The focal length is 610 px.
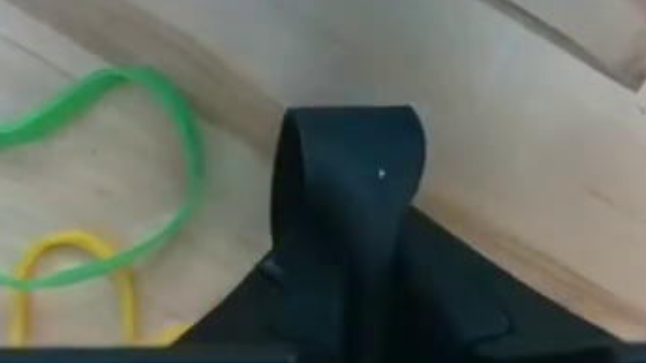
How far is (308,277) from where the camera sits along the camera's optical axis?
0.075 m

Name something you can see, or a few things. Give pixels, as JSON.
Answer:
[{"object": "wide black rubber band", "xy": [352, 168]}, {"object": "small yellow band", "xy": [62, 239]}]

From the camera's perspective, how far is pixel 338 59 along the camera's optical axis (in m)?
0.109

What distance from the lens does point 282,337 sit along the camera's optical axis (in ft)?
0.203

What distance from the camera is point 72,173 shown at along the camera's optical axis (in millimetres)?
115

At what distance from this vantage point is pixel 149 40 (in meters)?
0.109

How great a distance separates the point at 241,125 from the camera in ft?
0.367

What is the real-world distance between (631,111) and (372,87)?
46mm

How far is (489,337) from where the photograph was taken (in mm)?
63

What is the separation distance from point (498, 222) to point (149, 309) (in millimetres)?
68

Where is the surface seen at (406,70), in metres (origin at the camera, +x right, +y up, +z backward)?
(0.015, 0.020, -0.108)

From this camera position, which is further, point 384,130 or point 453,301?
point 384,130

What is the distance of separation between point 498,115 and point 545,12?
20mm

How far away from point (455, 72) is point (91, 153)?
69 mm

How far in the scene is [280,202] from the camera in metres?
0.112

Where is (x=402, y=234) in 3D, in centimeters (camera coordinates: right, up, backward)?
(1.1, -0.7, -9.0)
